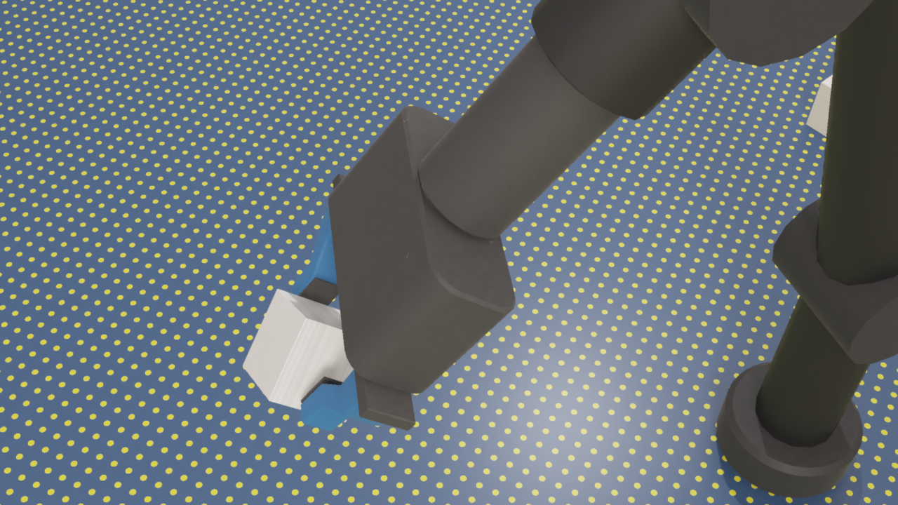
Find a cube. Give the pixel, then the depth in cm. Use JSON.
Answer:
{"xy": [297, 348], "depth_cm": 44.9}

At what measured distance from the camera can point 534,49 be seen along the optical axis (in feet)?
1.22

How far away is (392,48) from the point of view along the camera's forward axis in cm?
102.5

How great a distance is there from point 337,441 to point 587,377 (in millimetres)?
182

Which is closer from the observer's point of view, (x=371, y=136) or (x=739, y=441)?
(x=739, y=441)

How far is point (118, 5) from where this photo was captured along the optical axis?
105.4 centimetres

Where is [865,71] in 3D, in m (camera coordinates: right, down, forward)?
(0.176, -0.077, 0.471)

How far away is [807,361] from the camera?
65.6cm

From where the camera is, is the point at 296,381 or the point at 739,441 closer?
the point at 296,381

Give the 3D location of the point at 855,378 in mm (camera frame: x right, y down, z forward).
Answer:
(242, 75, 661)

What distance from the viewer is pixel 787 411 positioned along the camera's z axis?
69.3cm

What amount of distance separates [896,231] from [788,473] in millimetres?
215

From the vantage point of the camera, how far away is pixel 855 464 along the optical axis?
747 millimetres

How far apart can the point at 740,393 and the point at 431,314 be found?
41.2 cm

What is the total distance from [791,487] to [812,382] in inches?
3.50

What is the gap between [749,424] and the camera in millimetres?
723

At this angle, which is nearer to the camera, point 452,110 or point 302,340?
point 302,340

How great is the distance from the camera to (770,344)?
0.81 meters
